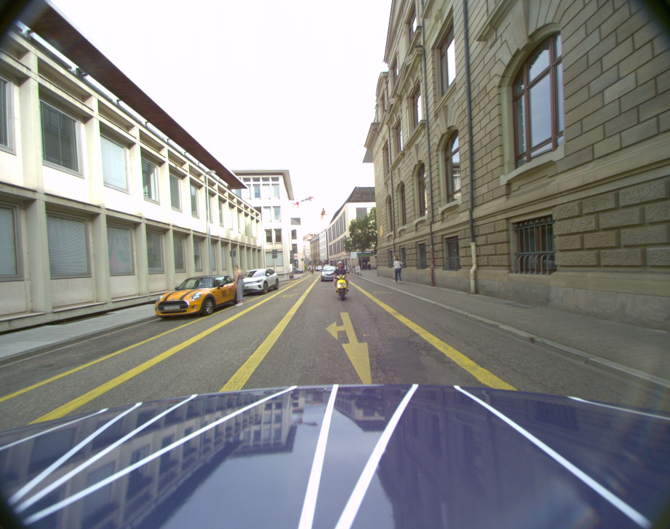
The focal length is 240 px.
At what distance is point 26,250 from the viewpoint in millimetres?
7056

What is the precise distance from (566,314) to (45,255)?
14.8 meters

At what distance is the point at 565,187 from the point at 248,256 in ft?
84.5

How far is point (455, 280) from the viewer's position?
1077cm

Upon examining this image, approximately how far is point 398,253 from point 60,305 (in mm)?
18352

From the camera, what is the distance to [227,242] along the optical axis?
20148 millimetres

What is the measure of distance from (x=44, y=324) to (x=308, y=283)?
17171 mm

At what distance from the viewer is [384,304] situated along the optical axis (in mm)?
9596

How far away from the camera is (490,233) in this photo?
8342mm

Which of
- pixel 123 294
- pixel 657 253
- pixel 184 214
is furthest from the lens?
pixel 184 214

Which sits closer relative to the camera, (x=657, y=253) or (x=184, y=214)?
(x=657, y=253)

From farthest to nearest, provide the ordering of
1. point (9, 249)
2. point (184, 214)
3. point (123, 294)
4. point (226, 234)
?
point (226, 234), point (184, 214), point (123, 294), point (9, 249)

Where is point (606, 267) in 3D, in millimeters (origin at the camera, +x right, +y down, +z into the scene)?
(5644, 3, 4920)

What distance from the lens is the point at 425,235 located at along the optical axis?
13629mm

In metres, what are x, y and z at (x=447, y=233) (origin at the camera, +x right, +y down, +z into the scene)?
(5.37, -1.63, 11.38)

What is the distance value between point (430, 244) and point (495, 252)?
5.08 metres

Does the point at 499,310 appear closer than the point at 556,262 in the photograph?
No

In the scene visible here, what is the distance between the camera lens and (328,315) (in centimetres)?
785

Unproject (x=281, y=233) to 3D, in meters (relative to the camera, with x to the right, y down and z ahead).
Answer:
(-7.96, -4.91, 33.88)

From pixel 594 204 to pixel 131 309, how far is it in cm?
1605

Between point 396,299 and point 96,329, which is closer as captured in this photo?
point 96,329

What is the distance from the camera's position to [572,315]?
5613mm

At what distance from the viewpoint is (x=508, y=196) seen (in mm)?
7582
